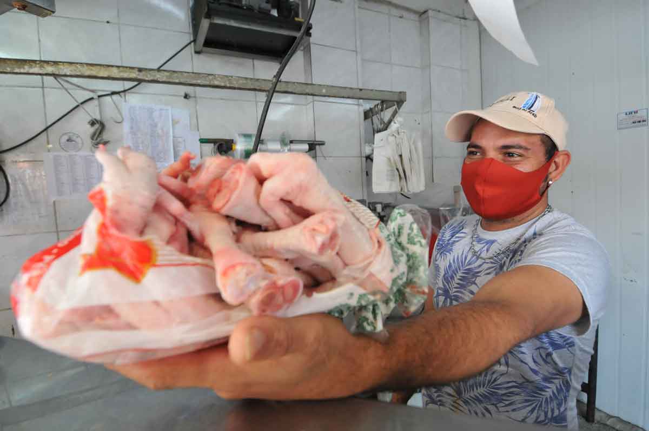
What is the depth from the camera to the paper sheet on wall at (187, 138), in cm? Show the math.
Edges: (174, 108), (176, 159)
Physical size across the line of sight ≈ 28.1 cm
Size in pixels = √((176 − 174)² + (159 − 108)²) = 51 px
Focal length ≈ 320 px
Depth = focal length × physical size ÷ size in pixels = 320 × 28.1 ÷ 51 = 176.3 cm
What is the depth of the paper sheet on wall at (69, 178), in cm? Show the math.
Edges: (46, 175), (101, 175)
Physical size across the line of sight ≈ 26.8 cm
Size in pixels = 101 − 46 = 55 px
Depth = focal length × physical size ÷ size in pixels = 320 × 26.8 ÷ 55 = 155.9 cm
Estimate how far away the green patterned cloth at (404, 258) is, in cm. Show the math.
Edges: (421, 215), (353, 332)
Physical size across the line of sight ≈ 20.6 cm
Size in pixels = √((421 − 353)² + (332 − 215)²) = 135 px
Depth = focal length × physical size ÷ size in pixels = 320 × 20.6 ÷ 135 = 48.8 cm
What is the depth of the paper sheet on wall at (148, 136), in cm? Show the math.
Edges: (158, 106), (158, 168)
Physical size across the line of sight ≈ 32.3 cm
Size in pixels = 168 − 106 = 62 px
Depth = focal length × physical size ÷ size in pixels = 320 × 32.3 ÷ 62 = 166.7 cm
